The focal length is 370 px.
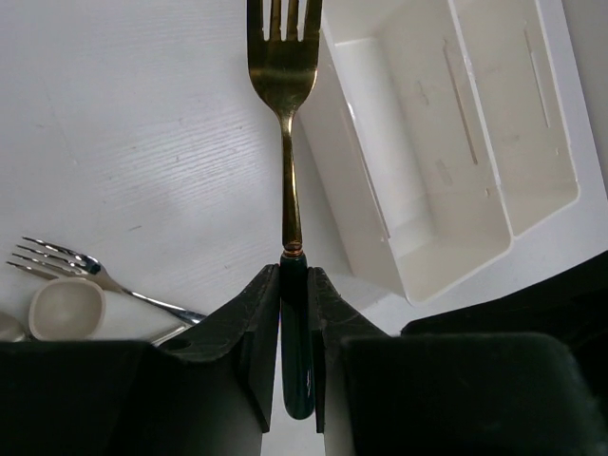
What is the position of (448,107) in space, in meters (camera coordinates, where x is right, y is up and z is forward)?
(0.139, 0.123, 0.362)

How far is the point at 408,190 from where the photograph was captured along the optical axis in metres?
0.42

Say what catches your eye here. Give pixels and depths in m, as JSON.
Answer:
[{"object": "gold fork", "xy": [285, 76], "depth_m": 0.122}]

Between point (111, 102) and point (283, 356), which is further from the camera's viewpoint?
point (111, 102)

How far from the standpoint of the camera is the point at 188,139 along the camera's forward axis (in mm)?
318

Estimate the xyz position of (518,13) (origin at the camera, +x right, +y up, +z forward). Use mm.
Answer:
(233, 242, 405)

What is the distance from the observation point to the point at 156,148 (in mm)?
306

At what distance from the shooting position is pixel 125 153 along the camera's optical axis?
29.6 centimetres

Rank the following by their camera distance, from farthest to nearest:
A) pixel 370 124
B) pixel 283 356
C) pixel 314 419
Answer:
pixel 370 124 → pixel 314 419 → pixel 283 356

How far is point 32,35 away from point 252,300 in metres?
0.30

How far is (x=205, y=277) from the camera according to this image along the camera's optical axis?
32.3 cm

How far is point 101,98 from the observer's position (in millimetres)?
288

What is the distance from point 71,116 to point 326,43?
0.20 metres

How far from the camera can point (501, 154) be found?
0.48 meters

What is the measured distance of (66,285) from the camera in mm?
276

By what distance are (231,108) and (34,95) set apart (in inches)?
5.79

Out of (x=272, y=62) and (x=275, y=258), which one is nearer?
(x=272, y=62)

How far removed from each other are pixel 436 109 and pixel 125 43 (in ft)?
0.95
